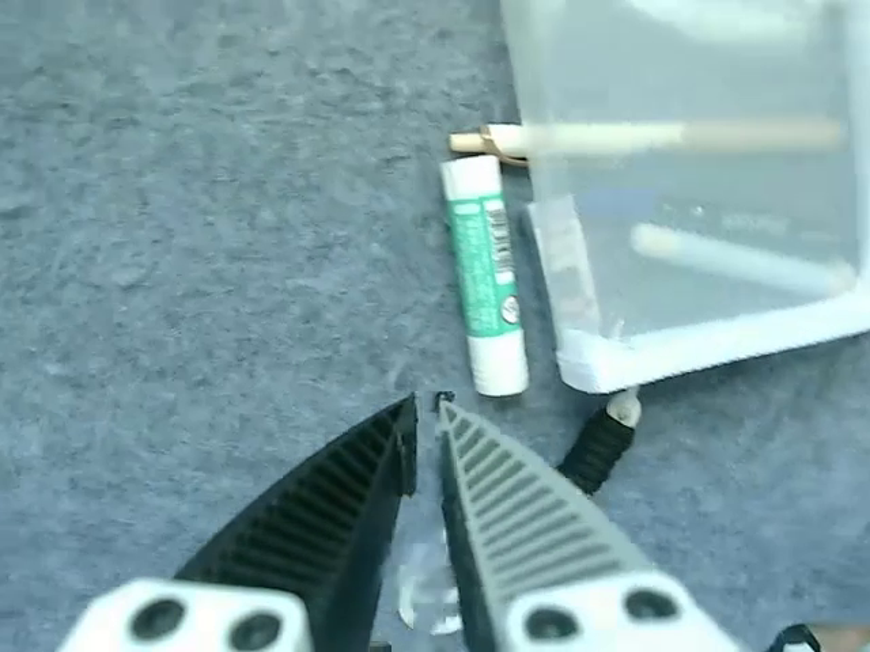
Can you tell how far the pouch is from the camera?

224 mm

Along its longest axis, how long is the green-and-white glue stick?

83 mm

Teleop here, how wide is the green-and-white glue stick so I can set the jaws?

19 mm

